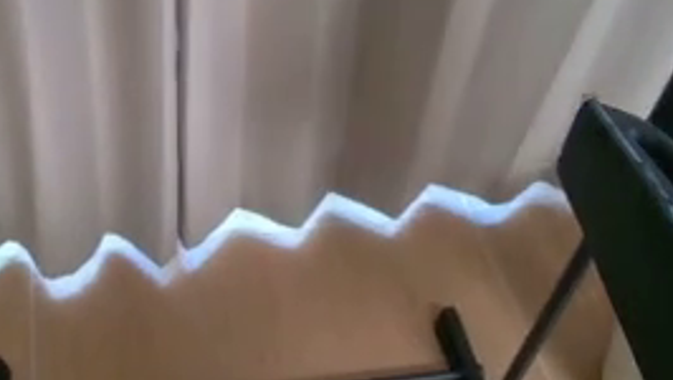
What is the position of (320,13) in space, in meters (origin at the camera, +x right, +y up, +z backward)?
(-0.027, 0.241, -1.137)

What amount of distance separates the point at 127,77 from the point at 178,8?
0.150 metres

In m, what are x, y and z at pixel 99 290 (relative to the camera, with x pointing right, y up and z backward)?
(-0.414, -0.174, -1.401)

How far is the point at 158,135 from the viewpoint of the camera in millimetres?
1182

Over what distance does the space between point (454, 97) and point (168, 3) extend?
0.525 m

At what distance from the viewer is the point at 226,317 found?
140.8 cm

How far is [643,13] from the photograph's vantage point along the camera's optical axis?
1.352m

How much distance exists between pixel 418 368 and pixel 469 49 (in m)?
0.521

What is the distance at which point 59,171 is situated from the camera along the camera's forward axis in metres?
1.214

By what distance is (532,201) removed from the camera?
5.518 feet

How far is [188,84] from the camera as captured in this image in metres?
1.134

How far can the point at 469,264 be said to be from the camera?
1563 mm

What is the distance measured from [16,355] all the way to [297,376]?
461 mm

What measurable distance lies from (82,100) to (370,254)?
0.624 meters

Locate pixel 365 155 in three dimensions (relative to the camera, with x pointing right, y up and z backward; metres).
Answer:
(0.043, 0.060, -1.451)

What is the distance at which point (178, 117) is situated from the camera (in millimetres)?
1174

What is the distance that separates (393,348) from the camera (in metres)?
1.419
